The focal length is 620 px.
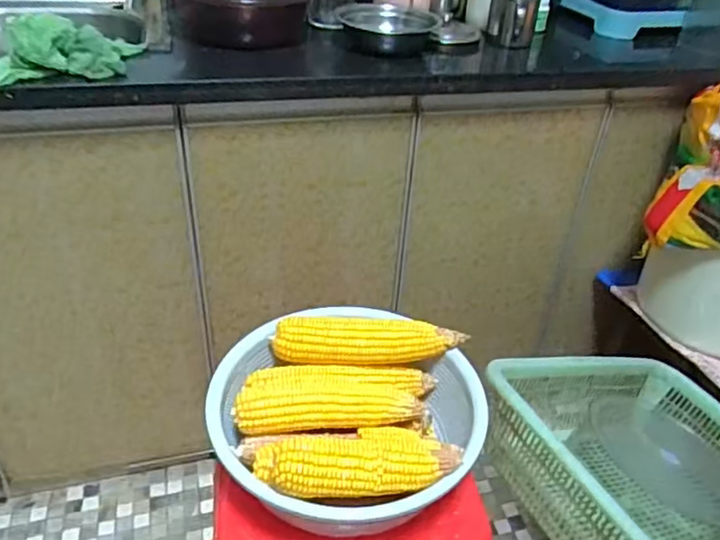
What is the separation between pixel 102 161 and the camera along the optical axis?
0.86 metres

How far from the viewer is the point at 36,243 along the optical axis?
904 millimetres

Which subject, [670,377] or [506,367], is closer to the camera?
[506,367]

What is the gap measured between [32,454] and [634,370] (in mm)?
1064

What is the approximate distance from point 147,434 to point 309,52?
0.77 meters

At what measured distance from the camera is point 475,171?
1023 millimetres

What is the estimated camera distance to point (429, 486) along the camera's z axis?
57.7cm

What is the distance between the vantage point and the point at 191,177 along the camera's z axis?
0.90m

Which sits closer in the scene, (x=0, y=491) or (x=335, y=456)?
(x=335, y=456)

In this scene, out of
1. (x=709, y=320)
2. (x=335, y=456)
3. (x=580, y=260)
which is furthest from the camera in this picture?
(x=580, y=260)

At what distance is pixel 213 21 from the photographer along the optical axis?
89.4cm

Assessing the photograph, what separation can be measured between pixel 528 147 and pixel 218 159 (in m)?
0.50

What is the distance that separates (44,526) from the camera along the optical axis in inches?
45.68

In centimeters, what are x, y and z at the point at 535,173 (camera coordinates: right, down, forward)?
(30.4, -16.8, 107.0)

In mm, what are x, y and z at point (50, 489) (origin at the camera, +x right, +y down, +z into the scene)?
(-588, 417, 1212)

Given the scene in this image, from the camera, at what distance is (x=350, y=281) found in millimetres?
1086

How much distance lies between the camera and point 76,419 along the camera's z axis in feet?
3.75

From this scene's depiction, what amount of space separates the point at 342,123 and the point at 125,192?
1.061 ft

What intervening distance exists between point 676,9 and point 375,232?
0.71 m

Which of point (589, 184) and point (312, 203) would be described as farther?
point (589, 184)

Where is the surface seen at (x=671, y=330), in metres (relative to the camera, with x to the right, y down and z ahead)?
(0.583, 0.112, 1.146)

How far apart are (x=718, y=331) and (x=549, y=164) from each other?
431mm

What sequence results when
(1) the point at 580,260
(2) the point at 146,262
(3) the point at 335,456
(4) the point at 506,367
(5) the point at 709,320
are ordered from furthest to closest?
(1) the point at 580,260
(5) the point at 709,320
(2) the point at 146,262
(4) the point at 506,367
(3) the point at 335,456
